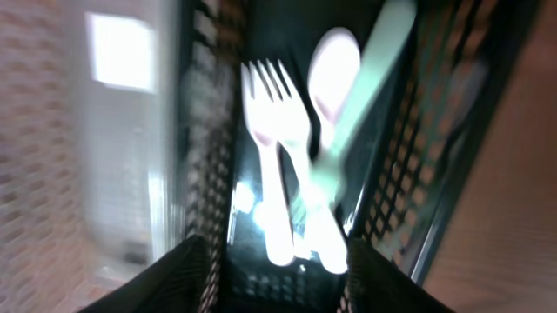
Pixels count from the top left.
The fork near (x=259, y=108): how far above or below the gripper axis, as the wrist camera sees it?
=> Offset is 2.1 centimeters up.
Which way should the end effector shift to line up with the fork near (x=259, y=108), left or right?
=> It's left for the fork near (x=259, y=108).
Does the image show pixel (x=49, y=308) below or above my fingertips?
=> Pixel (x=49, y=308) appears below the fingertips in the image.
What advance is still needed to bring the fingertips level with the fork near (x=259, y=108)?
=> 11.4 centimeters or so.
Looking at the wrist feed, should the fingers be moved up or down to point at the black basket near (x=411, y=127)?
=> Up, in the image.
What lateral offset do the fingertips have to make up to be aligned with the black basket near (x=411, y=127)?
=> 7.7 centimeters right, approximately.
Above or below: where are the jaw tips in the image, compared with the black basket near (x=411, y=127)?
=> The jaw tips appear below the black basket near (x=411, y=127) in the image.
